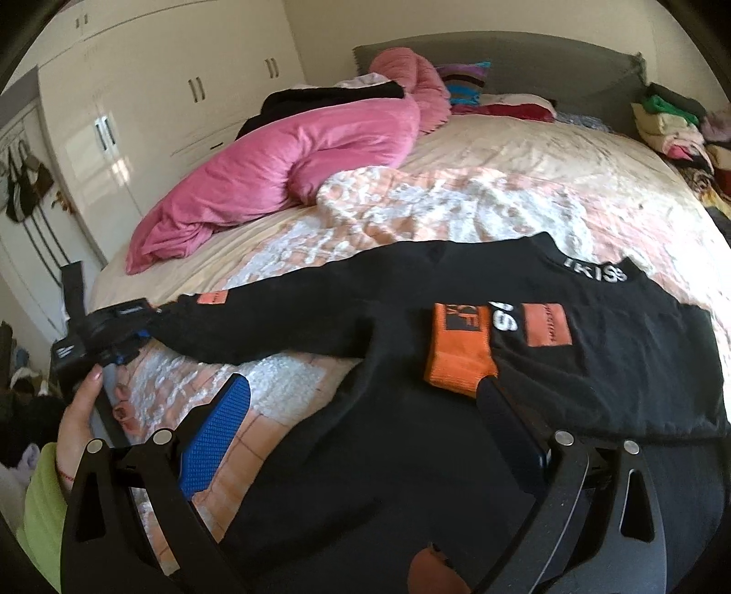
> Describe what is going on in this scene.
A bedroom is shown with a black top spread out on a bed, and a hand on the left holds a black device near one of its sleeves. A bunched-up pink cover and some pillows lie further back on the bed. White cupboards stand on the left, and a pile of clothes is on the right.
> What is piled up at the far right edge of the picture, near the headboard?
It is a stack of folded clothes or fabrics in various colours.
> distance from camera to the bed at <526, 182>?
about 44.6 centimeters
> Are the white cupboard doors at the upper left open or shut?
They are shut.
